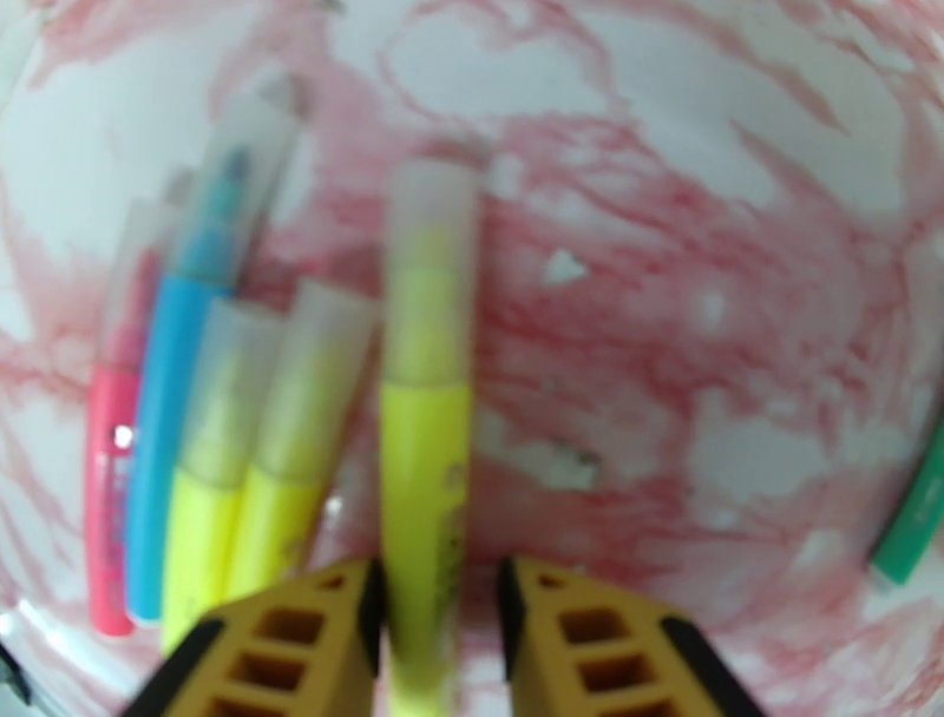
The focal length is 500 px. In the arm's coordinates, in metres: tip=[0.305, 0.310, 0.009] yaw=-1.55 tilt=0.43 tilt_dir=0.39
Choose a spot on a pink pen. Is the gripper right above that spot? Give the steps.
Pink pen: pixel (109, 473)
Where the gripper would land: (457, 584)
Gap right in the picture ≈ -0.081 m
Gap up in the picture ≈ 0.019 m
Picture right, in the arm's axes = (cos(yaw), sin(yaw)) = (cos(-1.55), sin(-1.55)) = (0.021, -1.000)
Picture up, in the arm's axes = (-sin(yaw), cos(yaw)) = (1.000, 0.021)
Move = gap right * picture right + gap up * picture up = -0.081 * (0.021, -1.000) + 0.019 * (1.000, 0.021) = (0.017, 0.081) m
Target = tip + move = (0.305, 0.310) + (0.017, 0.081) = (0.322, 0.391) m
Length of the move = sqrt(0.017^2 + 0.081^2) = 0.083 m
Lined up (within 0.02 m)? 0.083 >= 0.02, so no
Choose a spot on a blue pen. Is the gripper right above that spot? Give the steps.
Blue pen: pixel (177, 377)
Where the gripper would land: (457, 584)
Gap right in the picture ≈ -0.054 m
Gap up in the picture ≈ 0.042 m
Picture right, in the arm's axes = (cos(yaw), sin(yaw)) = (cos(-1.55), sin(-1.55)) = (0.021, -1.000)
Picture up, in the arm's axes = (-sin(yaw), cos(yaw)) = (1.000, 0.021)
Move = gap right * picture right + gap up * picture up = -0.054 * (0.021, -1.000) + 0.042 * (1.000, 0.021) = (0.041, 0.055) m
Target = tip + move = (0.305, 0.310) + (0.041, 0.055) = (0.346, 0.365) m
Length of the move = sqrt(0.041^2 + 0.055^2) = 0.069 m
Lined up (within 0.02 m)? 0.069 >= 0.02, so no
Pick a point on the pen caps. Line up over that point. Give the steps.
Pen caps: pixel (431, 237)
Where the gripper would land: (457, 584)
Gap right in the picture ≈ -0.004 m
Gap up in the picture ≈ 0.066 m
Picture right, in the arm's axes = (cos(yaw), sin(yaw)) = (cos(-1.55), sin(-1.55)) = (0.021, -1.000)
Picture up, in the arm's axes = (-sin(yaw), cos(yaw)) = (1.000, 0.021)
Move = gap right * picture right + gap up * picture up = -0.004 * (0.021, -1.000) + 0.066 * (1.000, 0.021) = (0.066, 0.005) m
Target = tip + move = (0.305, 0.310) + (0.066, 0.005) = (0.371, 0.315) m
Length of the move = sqrt(0.066^2 + 0.005^2) = 0.066 m
Already lined up (within 0.02 m)? 0.066 >= 0.02, so no
